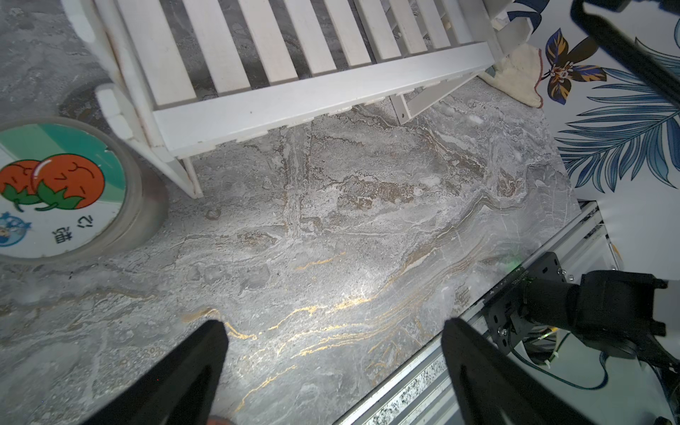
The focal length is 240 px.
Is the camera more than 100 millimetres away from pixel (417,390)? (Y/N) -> Y
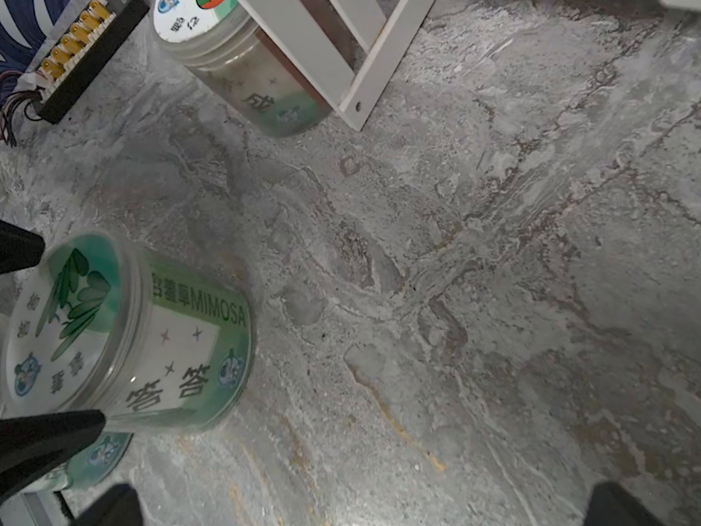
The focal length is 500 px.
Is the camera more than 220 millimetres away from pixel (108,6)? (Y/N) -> Y
